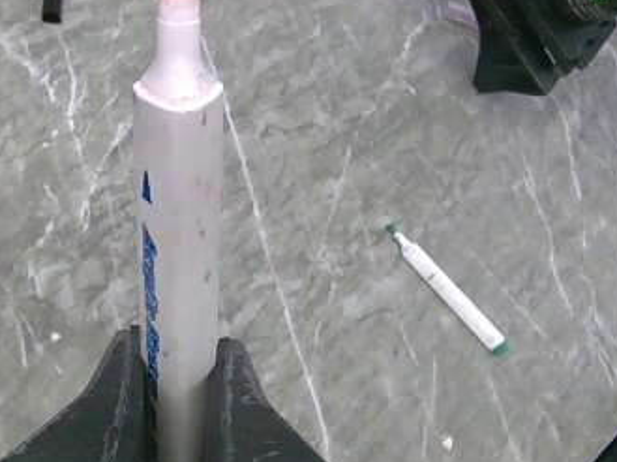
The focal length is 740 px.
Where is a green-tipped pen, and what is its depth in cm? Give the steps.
Location: (449, 292)
Opposite edges: (386, 227), (503, 351)
Span in pixels = sqrt((503 - 386)**2 + (351 - 227)**2) = 170 px
True span ~ 11.1 cm
Depth = focal length * true span / span in pixels = 740 * 11.1 / 170 = 48.3 cm
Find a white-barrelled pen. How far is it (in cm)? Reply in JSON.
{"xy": [180, 188], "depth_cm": 9.9}
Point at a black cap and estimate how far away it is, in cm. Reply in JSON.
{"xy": [49, 0], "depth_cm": 48.1}
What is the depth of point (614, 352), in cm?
51.8
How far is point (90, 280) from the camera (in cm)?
42.0
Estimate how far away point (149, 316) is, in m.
0.114
